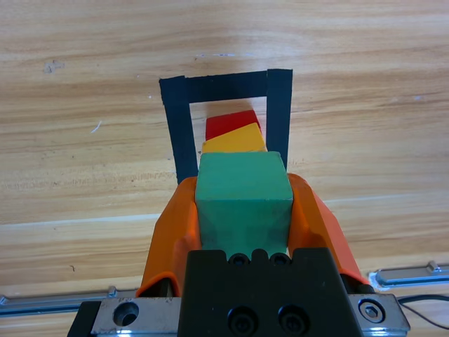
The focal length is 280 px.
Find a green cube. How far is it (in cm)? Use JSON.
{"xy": [243, 196], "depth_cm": 11.5}
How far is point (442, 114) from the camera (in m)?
0.233
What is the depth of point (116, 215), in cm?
27.7
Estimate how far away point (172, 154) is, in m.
0.244
